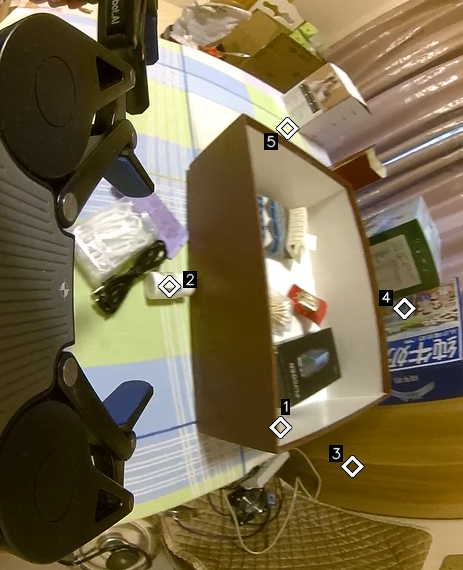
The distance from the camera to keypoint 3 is 628 mm.
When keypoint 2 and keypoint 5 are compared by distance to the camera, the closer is keypoint 2.
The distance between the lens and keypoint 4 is 548 mm.
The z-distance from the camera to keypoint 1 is 268 mm.
